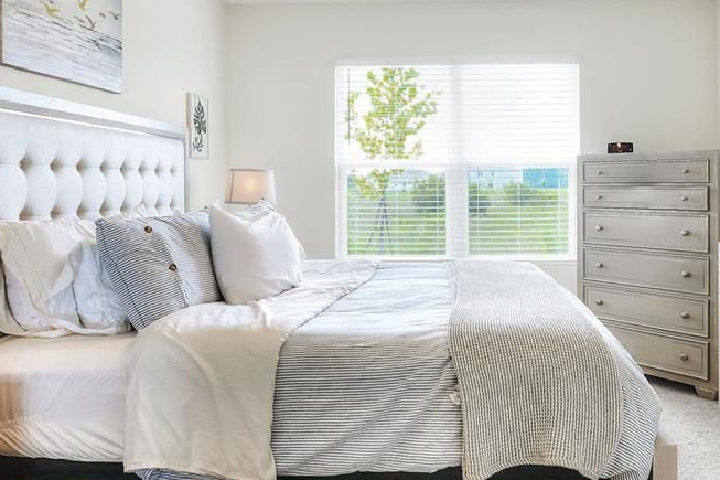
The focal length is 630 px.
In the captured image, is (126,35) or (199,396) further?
(126,35)

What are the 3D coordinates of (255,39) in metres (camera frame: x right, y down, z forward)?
(-0.73, -1.43, 4.56)

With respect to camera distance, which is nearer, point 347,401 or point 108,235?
point 347,401

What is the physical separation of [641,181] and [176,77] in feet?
9.29

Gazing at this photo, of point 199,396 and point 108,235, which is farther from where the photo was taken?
point 108,235

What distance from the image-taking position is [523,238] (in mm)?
4469

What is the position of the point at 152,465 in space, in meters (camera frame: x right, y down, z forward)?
(-0.54, 0.59, 1.77)

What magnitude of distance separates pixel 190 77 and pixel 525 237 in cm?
249

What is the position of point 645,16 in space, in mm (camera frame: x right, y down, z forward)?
(1993, -1565, 4145)

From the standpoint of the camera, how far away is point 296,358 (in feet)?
5.83

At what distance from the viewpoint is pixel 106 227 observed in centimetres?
215

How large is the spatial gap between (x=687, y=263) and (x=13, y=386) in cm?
322

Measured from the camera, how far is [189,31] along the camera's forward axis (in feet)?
13.1

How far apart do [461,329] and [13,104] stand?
1.68 metres

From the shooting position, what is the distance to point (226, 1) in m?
4.48

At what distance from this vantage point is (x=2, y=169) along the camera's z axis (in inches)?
87.5

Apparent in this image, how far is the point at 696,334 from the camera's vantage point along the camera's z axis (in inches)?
135

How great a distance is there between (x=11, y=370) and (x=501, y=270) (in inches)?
75.4

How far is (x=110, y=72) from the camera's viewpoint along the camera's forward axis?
3.04 meters

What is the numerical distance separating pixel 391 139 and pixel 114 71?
201cm

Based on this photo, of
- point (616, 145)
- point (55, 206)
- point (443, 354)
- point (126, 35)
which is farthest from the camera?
point (616, 145)

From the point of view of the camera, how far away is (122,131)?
2.97 metres

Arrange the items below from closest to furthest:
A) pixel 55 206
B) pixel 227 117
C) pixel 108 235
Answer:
pixel 108 235, pixel 55 206, pixel 227 117
